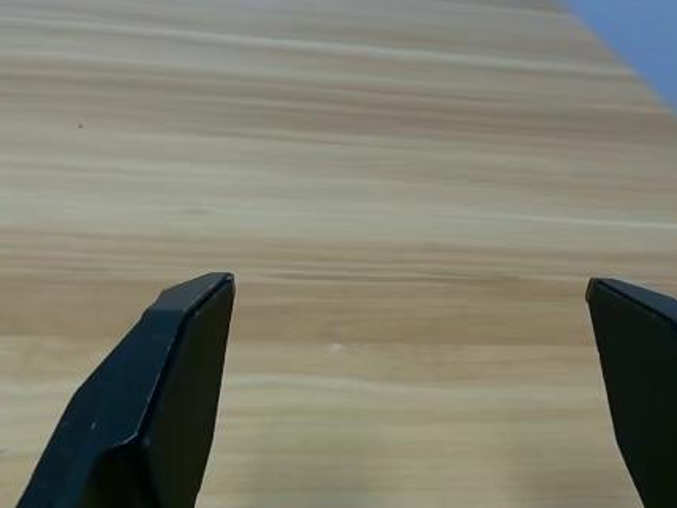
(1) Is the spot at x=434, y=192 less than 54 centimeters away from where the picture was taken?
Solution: Yes.
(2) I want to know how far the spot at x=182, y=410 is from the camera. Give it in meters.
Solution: Close to 0.096 meters.
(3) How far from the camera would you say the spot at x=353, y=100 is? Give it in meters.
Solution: Depth: 0.367 meters.
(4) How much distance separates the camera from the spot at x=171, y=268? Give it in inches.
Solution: Looks like 9.8 inches.
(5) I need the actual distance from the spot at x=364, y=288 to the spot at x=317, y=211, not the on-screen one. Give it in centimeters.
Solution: Straight line: 5.3 centimeters.
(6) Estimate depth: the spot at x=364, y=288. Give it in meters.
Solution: It's about 0.247 meters away.
